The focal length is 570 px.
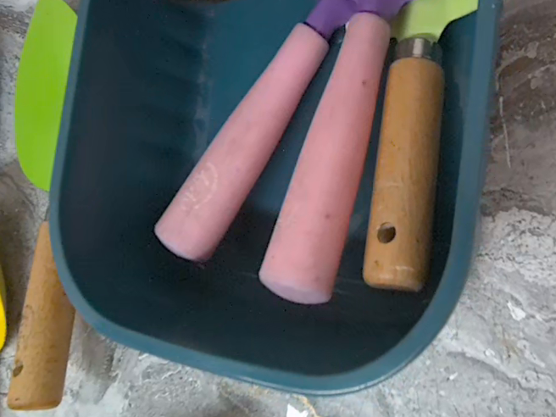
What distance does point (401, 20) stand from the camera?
0.222 metres

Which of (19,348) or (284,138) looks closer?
(284,138)

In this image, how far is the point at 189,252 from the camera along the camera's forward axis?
23.8 centimetres

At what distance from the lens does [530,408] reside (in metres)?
0.200

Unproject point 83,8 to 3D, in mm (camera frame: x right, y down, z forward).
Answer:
(-73, -74, 233)

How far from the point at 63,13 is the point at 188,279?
16.7 centimetres

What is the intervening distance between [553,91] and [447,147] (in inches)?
1.79

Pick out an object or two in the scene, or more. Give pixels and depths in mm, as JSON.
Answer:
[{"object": "wooden handle", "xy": [400, 154], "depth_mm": 200}]

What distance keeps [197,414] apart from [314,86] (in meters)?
0.148

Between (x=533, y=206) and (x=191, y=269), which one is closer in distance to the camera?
(x=533, y=206)

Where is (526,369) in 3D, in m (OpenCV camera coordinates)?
(0.092, 0.054, 0.201)

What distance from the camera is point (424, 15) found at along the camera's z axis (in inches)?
8.42

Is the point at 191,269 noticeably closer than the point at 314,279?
No

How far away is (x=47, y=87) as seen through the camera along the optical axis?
336 mm

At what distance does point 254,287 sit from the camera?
253 mm

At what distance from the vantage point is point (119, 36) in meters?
0.244

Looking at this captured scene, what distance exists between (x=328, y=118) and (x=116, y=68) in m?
0.092

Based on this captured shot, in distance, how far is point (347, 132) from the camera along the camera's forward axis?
208 mm
